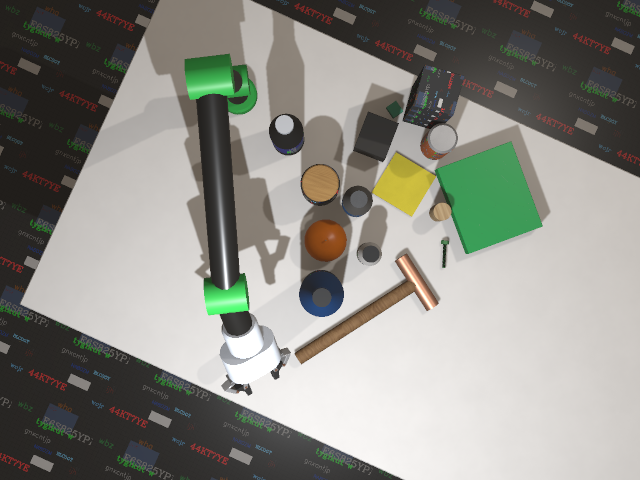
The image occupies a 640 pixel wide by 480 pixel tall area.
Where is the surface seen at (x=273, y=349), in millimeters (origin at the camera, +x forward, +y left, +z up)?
(1524, 70, -165)

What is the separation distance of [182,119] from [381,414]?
0.665 m

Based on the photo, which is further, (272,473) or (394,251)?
(272,473)

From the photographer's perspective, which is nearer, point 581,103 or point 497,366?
point 497,366

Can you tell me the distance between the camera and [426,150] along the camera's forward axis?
1.824 metres

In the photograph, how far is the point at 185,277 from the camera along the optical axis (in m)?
1.890

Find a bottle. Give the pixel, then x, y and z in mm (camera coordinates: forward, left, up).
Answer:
(287, 134), at (1687, 54, 176)

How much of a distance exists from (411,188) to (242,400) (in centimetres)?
50.6

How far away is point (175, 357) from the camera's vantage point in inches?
74.34

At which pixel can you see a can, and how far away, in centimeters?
(439,141), 175.9 centimeters

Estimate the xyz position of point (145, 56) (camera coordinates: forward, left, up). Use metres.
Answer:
(1.894, 0.327, 0.343)

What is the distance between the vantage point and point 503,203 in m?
1.848

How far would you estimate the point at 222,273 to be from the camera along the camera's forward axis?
1405 millimetres

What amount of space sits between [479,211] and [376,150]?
0.722 feet

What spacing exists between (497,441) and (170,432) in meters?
1.071

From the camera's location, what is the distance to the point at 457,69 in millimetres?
2677

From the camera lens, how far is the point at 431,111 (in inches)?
66.66

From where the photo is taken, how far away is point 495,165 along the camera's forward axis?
1.849 m

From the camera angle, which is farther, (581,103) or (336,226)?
(581,103)
